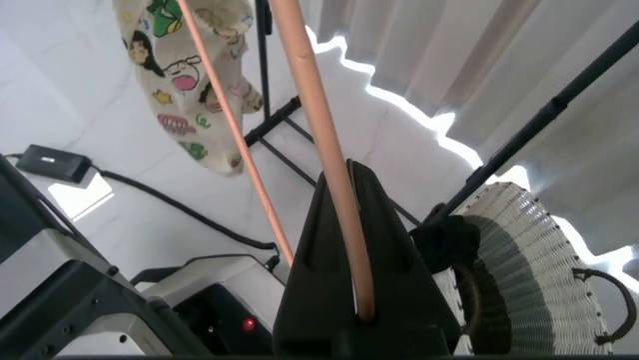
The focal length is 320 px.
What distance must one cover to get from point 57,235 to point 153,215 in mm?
805

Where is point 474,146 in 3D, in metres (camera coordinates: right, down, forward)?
(0.551, -0.116, 1.124)

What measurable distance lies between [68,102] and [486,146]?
1582 millimetres

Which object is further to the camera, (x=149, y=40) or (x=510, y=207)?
(x=510, y=207)

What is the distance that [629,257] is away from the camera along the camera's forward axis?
96.2 centimetres

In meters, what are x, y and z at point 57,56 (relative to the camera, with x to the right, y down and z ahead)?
(-1.101, -0.520, 1.341)

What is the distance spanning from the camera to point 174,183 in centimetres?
115.9

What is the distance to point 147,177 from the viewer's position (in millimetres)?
1159

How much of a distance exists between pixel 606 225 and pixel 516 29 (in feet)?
2.121

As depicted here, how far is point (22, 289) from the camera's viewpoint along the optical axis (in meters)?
0.325

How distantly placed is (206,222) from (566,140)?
1.128m

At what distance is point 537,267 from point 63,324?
0.950m

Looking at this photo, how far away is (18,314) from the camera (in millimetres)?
321

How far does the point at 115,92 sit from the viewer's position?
1295 millimetres

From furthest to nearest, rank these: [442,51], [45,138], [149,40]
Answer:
[45,138] > [442,51] > [149,40]

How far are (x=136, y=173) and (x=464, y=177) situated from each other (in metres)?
1.241

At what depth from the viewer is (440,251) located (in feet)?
2.064

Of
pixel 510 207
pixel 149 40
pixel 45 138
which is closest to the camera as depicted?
pixel 149 40

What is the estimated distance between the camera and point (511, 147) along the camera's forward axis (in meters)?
0.606

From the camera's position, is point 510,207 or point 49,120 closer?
point 510,207

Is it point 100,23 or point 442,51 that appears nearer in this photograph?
point 442,51

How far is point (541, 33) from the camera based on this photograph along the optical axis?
781mm

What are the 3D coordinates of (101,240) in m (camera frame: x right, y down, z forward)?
(-0.720, 0.203, 1.060)
